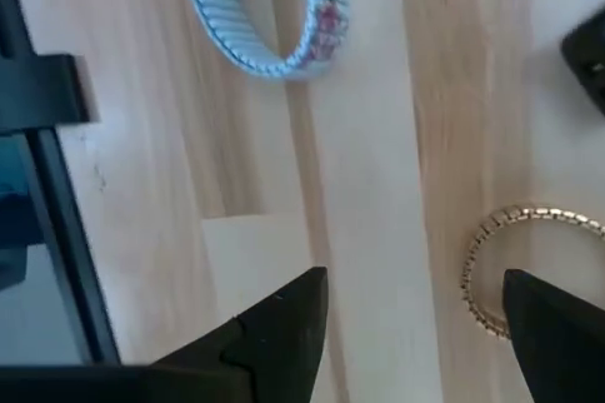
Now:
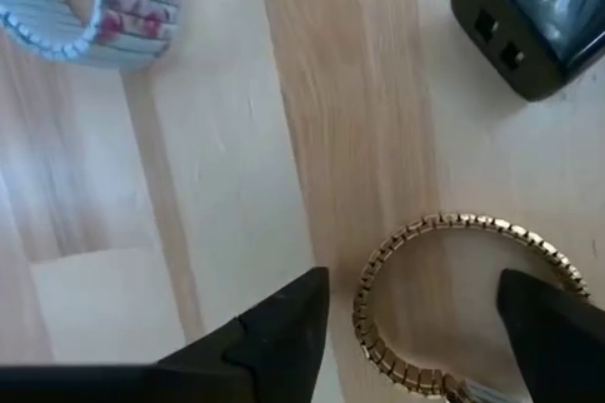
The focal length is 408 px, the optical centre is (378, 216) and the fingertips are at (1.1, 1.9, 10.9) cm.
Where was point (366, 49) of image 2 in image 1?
[486, 69]
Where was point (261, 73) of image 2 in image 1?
[399, 84]
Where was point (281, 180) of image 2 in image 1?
[404, 171]
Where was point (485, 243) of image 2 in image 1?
[567, 231]
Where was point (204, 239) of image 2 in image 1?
[339, 211]
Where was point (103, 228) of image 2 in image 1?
[260, 197]
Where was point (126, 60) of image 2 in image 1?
[305, 76]
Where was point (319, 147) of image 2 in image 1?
[438, 145]
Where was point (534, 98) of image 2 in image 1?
out of view
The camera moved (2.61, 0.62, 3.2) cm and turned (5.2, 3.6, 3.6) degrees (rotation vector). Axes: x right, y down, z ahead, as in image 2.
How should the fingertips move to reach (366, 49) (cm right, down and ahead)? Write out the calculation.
Same point in image 1: (486, 69)
Lens distortion: small
Without the rotation = (486, 69) rotated by (-5.2, -3.6, -3.6) degrees = (448, 106)
Parallax in x = 448 - 366 = 82 px
Pixels from centre = 448 - 378 = 70 px
Depth = (focal length * move right - pixels from centre * move ahead) / parallax = (408 * 2.61 - 70 * 3.2) / 82 = (1064.88 - 224) / 82 = 840.88 / 82 = 10.3 cm
Right of the camera = (x - centre x) * depth / focal length = (366 - 378) * 10.3 / 408 = -0.3 cm
Down from the camera = (y - centre y) * depth / focal length = (49 - 216) * 10.3 / 408 = -4.2 cm
Offset = (right, down, depth) - fingertips = (-0.3, -4.2, 10.3) - (1.1, 1.9, 10.9) = (-1.4, -6.1, -0.6) cm
Would closing now pinch that exact spot? no
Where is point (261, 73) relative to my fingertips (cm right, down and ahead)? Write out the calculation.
Same point in image 1: (399, 84)
Lens distortion: small
Without the rotation = (399, 84) rotated by (-5.2, -3.6, -3.6) degrees = (366, 124)
Parallax in x = 366 - 261 = 105 px
Pixels from centre = 366 - 378 = -12 px
Depth = (focal length * move right - pixels from centre * move ahead) / parallax = (408 * 2.61 - (-12) * 3.2) / 105 = (1064.88 - (-38.4)) / 105 = 1103.28 / 105 = 10.5 cm
Right of the camera = (x - centre x) * depth / focal length = (261 - 378) * 10.5 / 408 = -3.0 cm
Down from the camera = (y - centre y) * depth / focal length = (73 - 216) * 10.5 / 408 = -3.7 cm
Offset = (right, down, depth) - fingertips = (-3.0, -3.7, 10.5) - (1.1, 1.9, 10.9) = (-4.1, -5.6, -0.4) cm
Would closing now pinch that exact spot? no
